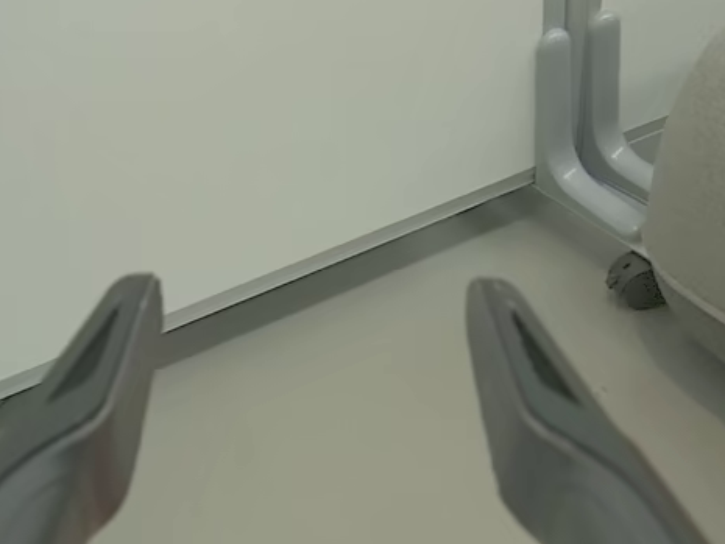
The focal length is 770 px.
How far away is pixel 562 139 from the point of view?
865 mm

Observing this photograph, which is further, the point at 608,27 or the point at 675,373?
the point at 608,27

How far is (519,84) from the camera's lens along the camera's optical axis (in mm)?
822

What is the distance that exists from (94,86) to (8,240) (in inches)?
6.04

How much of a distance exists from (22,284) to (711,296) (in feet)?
1.881

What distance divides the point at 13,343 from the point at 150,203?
0.601 feet

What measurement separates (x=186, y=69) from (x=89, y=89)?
8.3cm

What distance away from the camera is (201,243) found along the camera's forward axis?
72.8 centimetres

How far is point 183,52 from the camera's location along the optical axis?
24.64 inches

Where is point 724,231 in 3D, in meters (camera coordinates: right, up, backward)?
(0.265, 0.030, -0.586)

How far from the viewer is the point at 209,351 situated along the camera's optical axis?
2.659ft

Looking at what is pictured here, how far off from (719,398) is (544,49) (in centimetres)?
37.7

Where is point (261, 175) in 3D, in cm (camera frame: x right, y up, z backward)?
(-9.5, 9.2, -72.2)

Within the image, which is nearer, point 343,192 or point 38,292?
point 38,292

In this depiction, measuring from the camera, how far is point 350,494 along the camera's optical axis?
656 mm

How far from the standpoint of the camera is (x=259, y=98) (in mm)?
683

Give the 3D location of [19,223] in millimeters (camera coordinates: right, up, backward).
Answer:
(-291, 41, -629)

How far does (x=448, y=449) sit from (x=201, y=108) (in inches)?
14.53

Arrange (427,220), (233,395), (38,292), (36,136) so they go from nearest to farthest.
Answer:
(36,136) < (38,292) < (233,395) < (427,220)

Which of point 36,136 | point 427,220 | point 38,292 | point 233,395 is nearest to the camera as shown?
point 36,136

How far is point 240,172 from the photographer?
710 millimetres

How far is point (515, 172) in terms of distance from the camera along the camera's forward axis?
88.4cm

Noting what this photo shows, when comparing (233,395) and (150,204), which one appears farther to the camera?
(233,395)
